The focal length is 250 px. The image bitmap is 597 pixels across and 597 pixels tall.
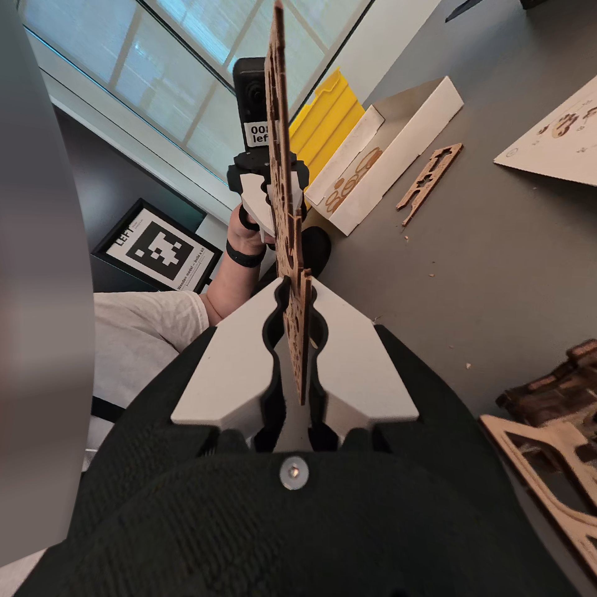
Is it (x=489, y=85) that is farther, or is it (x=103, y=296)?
(x=103, y=296)

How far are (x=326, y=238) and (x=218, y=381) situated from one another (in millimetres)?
286

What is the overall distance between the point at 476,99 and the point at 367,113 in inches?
7.72

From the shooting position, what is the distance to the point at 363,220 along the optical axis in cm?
29.0

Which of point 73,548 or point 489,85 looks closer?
point 73,548

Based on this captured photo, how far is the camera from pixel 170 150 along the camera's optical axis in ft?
8.04

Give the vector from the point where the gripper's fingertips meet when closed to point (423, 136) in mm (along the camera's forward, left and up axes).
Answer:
(103, -129, 152)

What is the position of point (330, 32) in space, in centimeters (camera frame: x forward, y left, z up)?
(213.0, -27.6, 226.5)

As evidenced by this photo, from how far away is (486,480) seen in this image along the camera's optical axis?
0.172ft

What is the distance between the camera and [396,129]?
34.2cm

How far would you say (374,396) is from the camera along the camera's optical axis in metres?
0.07

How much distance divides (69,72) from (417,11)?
114.58 inches

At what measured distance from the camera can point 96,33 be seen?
203.8cm

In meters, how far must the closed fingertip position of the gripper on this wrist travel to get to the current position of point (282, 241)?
0.03

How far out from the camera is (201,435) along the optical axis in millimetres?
61

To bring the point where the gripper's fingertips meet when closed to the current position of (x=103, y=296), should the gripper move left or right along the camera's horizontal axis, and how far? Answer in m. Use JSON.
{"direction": "left", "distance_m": 0.287}

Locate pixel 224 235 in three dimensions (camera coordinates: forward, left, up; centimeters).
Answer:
(268.5, 79.8, 67.2)

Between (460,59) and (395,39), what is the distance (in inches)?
106.04

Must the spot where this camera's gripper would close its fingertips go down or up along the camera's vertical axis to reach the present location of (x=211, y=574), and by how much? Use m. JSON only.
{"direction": "down", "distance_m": 0.056}

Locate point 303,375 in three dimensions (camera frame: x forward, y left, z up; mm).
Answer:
(146, -3, -45)

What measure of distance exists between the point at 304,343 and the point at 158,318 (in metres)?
0.34

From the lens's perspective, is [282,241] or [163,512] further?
[282,241]

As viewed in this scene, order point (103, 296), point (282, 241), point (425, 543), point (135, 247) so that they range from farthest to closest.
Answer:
1. point (135, 247)
2. point (103, 296)
3. point (282, 241)
4. point (425, 543)

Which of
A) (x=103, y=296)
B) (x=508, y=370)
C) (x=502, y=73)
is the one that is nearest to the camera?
(x=508, y=370)

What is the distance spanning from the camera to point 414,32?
2.10 m

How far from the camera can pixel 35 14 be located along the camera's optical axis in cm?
194.5

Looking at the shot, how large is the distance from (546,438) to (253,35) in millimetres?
3085
